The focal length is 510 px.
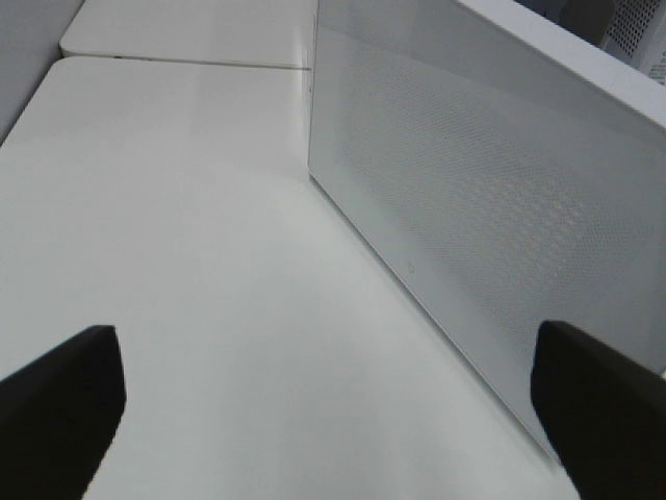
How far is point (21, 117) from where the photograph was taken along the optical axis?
1.866ft

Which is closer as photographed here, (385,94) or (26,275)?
(385,94)

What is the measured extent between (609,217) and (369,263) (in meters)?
0.234

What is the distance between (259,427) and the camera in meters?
0.356

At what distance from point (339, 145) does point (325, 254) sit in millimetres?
99

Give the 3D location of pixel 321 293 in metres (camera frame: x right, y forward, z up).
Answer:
(-0.009, 0.436, -0.056)

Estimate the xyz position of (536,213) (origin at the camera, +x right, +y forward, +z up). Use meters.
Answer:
(0.116, 0.292, 0.008)

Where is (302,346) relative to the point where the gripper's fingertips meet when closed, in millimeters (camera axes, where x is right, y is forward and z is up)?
(-22, 280, -61)

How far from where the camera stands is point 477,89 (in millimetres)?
298

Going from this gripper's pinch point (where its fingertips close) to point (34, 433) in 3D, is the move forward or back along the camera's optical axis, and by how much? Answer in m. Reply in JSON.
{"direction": "back", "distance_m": 0.034}

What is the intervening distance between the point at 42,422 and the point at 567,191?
25.5cm

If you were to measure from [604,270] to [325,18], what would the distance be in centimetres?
27.2

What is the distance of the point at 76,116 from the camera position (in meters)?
0.577

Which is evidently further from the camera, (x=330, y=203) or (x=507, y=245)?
(x=330, y=203)

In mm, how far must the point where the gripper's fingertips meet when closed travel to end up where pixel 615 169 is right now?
190

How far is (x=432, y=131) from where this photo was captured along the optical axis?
1.125 feet

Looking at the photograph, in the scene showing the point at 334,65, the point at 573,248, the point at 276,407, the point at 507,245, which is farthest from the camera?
the point at 334,65

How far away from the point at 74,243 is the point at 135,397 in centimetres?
16.5

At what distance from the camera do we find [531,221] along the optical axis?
297 millimetres

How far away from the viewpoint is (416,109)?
34.8cm

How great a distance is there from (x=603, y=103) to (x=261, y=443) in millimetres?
288

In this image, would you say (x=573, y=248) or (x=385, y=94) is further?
(x=385, y=94)

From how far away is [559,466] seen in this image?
35.2 centimetres

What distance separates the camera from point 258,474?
1.101ft

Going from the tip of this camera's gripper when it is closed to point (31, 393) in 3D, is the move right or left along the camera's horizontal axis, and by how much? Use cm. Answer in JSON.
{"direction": "left", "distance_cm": 5.0}

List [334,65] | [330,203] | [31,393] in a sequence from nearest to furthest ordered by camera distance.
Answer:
[31,393] < [334,65] < [330,203]

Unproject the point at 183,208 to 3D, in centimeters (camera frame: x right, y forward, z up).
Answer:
(-14.1, 49.2, 1.8)
